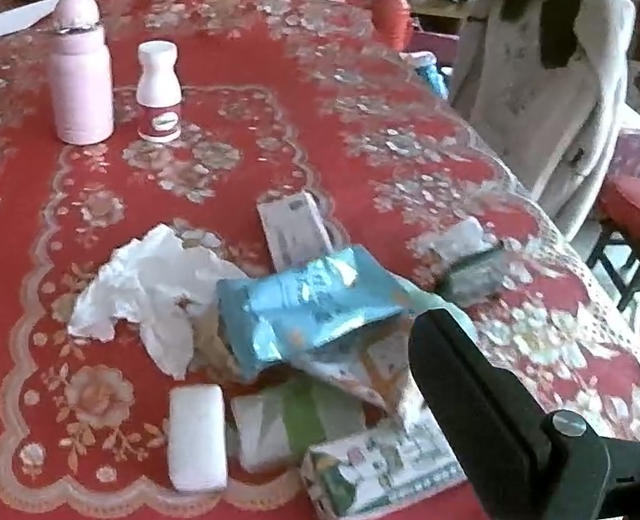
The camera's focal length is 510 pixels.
**Question:** Depth of pixel (x=499, y=208) from the viewer (cm)? Round it. Just the number.
**Answer:** 56

**Question:** From where this photo was taken, how far away is pixel (x=127, y=7) (cm)? Round it. Just the number.
**Answer:** 87

**Question:** camera to pixel (x=354, y=368) distance pls
Use cm. Round it. Just the number.
**Answer:** 32

**Question:** How far into the scene is pixel (x=161, y=142), counting from the camera (cm)? Round it. Just the number.
**Answer:** 55

**Question:** Quick check: how far is pixel (x=356, y=215) from pixel (x=499, y=208) (cm)? Round it. Just the number.
**Answer:** 18

**Question:** Depth to pixel (x=288, y=212), please. Use cm. Round it. Just the number.
**Answer:** 45

**Question:** What depth does the camera see pixel (x=356, y=215) at (cm)? Round it. Just the number.
**Answer:** 50

**Question:** I want to know how far pixel (x=489, y=276) is from the camera. Use cm. Round it. Just the number.
**Answer:** 42

